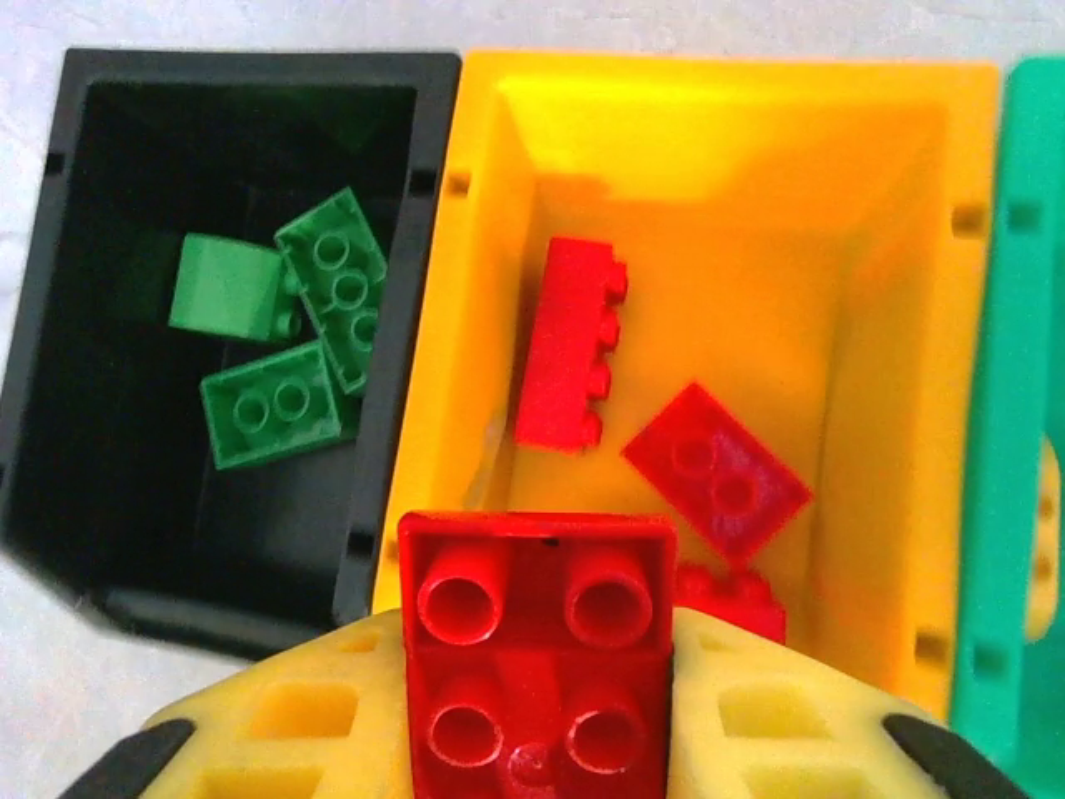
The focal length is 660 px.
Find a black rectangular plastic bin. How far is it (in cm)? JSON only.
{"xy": [50, 333], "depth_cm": 18.5}
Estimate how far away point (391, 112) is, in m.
0.180
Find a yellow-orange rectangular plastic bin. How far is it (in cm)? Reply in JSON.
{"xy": [899, 333], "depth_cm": 15.2}
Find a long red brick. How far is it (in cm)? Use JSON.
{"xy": [566, 342], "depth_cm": 19.5}
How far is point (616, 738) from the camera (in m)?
0.069
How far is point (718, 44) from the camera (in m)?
0.228
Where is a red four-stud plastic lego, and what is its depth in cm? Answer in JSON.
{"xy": [536, 640], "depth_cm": 6.9}
